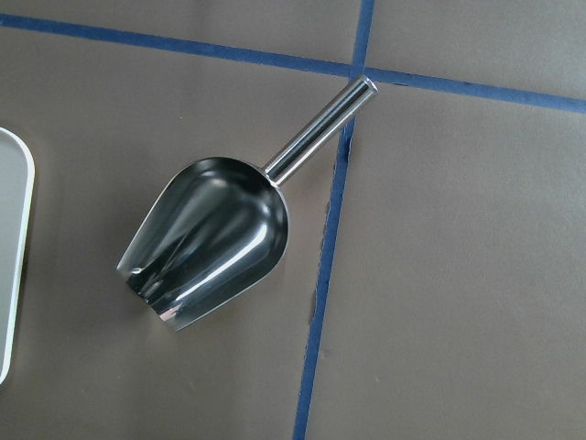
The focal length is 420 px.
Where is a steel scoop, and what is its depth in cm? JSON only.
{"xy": [211, 238], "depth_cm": 31.7}
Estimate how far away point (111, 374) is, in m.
0.350
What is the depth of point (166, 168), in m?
0.342
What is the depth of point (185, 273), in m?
0.322
